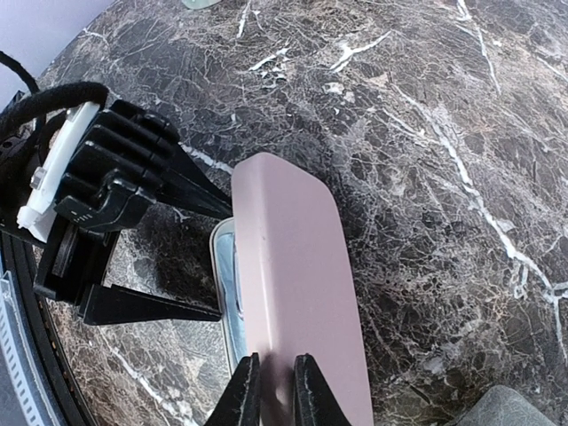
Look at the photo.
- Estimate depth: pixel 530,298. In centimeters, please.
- About 13.6 centimeters.
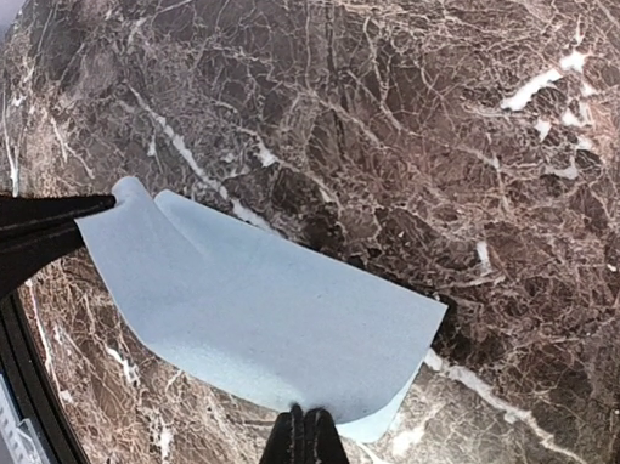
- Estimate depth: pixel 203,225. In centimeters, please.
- About 15.8 centimeters.
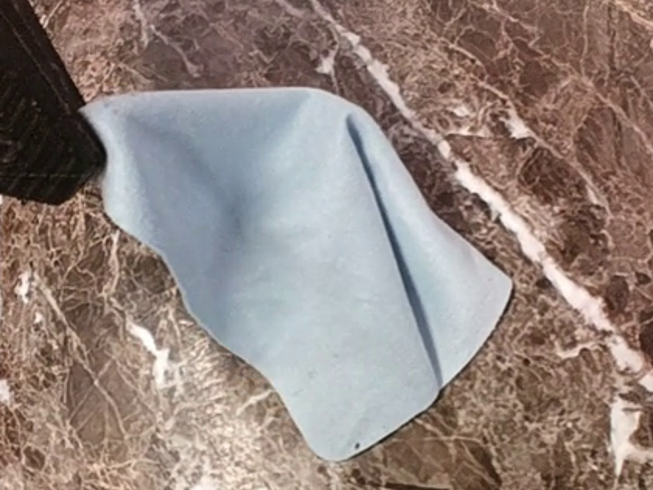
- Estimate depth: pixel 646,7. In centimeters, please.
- About 16.9 centimeters.
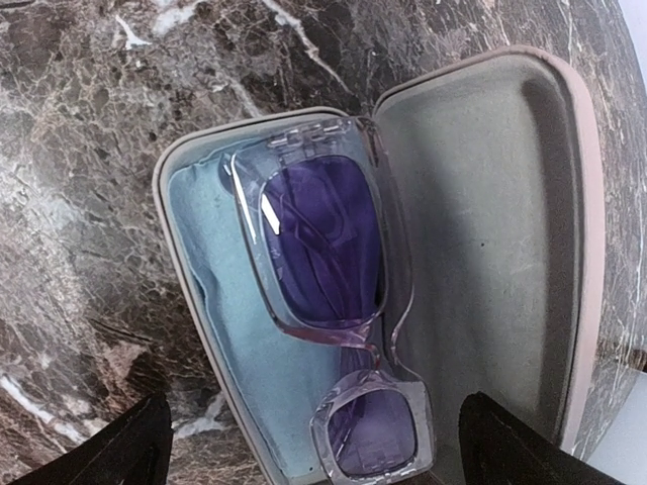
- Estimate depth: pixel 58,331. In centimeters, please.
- About 9.2 centimeters.
